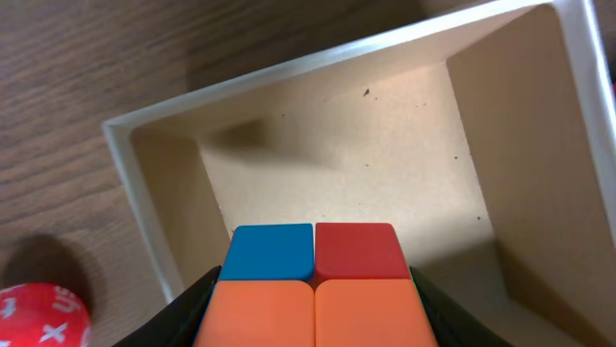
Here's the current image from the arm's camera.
### How far off is the red die @ <38, 313> from whoever took this picture?
0.168 meters

### Give me the range from the camera to pixel <487, 47>.
0.169 meters

### How far is the cube @ <361, 253> from where the picture was taken?
0.083 meters

### What's the range from the camera to pixel <357, 196>?
0.220 meters

### depth check: pixel <164, 187> vs pixel <390, 240>, which is farther
pixel <164, 187>

